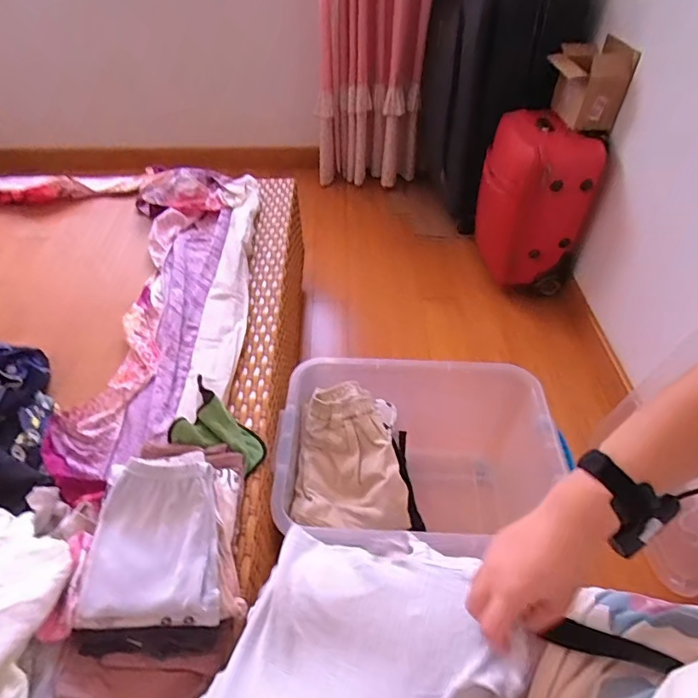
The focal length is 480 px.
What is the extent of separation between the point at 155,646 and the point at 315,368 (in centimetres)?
58.8

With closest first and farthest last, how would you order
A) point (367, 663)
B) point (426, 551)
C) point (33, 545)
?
point (367, 663) → point (426, 551) → point (33, 545)

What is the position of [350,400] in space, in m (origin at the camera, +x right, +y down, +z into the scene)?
(0.003, 0.103, 0.958)

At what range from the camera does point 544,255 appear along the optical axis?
1619 millimetres

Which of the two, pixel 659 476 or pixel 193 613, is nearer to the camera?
pixel 659 476

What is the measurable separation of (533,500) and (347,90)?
1.806 m

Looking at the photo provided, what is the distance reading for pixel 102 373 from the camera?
0.946 metres

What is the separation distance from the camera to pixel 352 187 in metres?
2.326

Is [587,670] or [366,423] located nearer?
[587,670]

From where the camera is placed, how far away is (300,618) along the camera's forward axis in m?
0.532

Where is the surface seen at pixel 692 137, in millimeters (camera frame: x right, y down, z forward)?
(495, -305, 689)

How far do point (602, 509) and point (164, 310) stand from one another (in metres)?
0.913

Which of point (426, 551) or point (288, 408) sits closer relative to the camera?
point (426, 551)

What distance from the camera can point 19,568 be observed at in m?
0.584

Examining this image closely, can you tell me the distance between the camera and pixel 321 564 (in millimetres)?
561

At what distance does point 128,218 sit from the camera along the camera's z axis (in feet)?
4.451

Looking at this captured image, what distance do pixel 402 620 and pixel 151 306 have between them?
0.851 m

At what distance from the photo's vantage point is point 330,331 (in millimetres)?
1795

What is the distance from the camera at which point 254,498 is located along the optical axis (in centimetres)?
77.8

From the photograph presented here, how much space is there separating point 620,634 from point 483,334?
140.1 centimetres

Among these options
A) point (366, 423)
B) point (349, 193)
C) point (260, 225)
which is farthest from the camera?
point (349, 193)

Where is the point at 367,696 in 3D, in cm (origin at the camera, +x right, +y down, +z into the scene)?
(1.7, 33.1, 45.5)

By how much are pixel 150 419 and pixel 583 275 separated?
4.605ft
